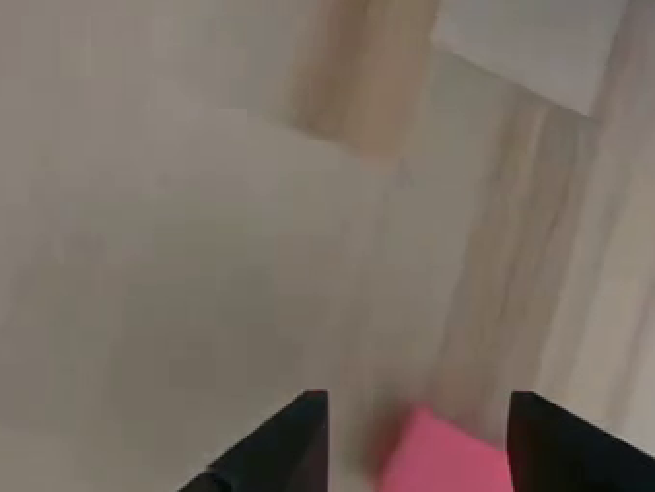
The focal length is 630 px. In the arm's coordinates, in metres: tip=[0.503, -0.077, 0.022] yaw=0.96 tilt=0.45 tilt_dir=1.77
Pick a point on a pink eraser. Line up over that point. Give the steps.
Pink eraser: pixel (446, 481)
Spot straight below the gripper: (385, 396)
Gap right in the picture ≈ 0.013 m
Gap up in the picture ≈ -0.019 m
Picture right, in the arm's axes = (cos(yaw), sin(yaw)) = (cos(0.96), sin(0.96)) = (0.574, 0.819)
Picture up, in the arm's axes = (-sin(yaw), cos(yaw)) = (-0.819, 0.574)
Move = gap right × picture right + gap up × picture up = 0.013 × (0.574, 0.819) + (-0.019) × (-0.819, 0.574) = (0.023, 0.000) m
Target = tip + move = (0.503, -0.077) + (0.023, 0.000) = (0.526, -0.077) m
Length of the move = √(0.023² + 0.000²) = 0.023 m
Lined up before moving (within 0.02 m)? 0.023 ≥ 0.02, so no
